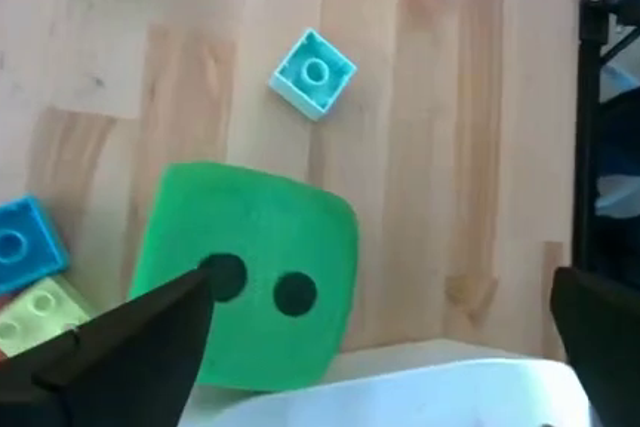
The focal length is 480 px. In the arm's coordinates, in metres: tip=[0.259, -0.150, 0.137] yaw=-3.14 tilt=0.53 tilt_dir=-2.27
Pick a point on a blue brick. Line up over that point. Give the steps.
Blue brick: pixel (8, 245)
Going straight down, the gripper lands at: (302, 265)
Error right in the picture ≈ -0.108 m
Error up in the picture ≈ 0.007 m
Picture right, in the arm's axes = (cos(yaw), sin(yaw)) = (cos(-3.14), sin(-3.14)) = (-1.000, -0.002)
Picture up, in the arm's axes = (-sin(yaw), cos(yaw)) = (0.002, -1.000)
Move = error right × picture right + error up × picture up = -0.108 × (-1.000, -0.002) + 0.007 × (0.002, -1.000) = (0.108, -0.007) m
New position = tip + move = (0.259, -0.150) + (0.108, -0.007) = (0.367, -0.157) m
Length of the move = √(0.108² + (-0.007)²) = 0.108 m
Already lined up (within 0.02 m)? 0.108 ≥ 0.02, so no
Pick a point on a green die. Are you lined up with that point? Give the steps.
Green die: pixel (248, 226)
Going straight down, the gripper lands at: (302, 265)
Error right in the picture ≈ -0.020 m
Error up in the picture ≈ 0.015 m
Picture right, in the arm's axes = (cos(yaw), sin(yaw)) = (cos(-3.14), sin(-3.14)) = (-1.000, -0.002)
Picture up, in the arm's axes = (-sin(yaw), cos(yaw)) = (0.002, -1.000)
Move = error right × picture right + error up × picture up = -0.020 × (-1.000, -0.002) + 0.015 × (0.002, -1.000) = (0.020, -0.015) m
New position = tip + move = (0.259, -0.150) + (0.020, -0.015) = (0.279, -0.165) m
Length of the move = √(0.020² + (-0.015)²) = 0.025 m
Lined up (within 0.02 m)? 0.025 ≥ 0.02, so no
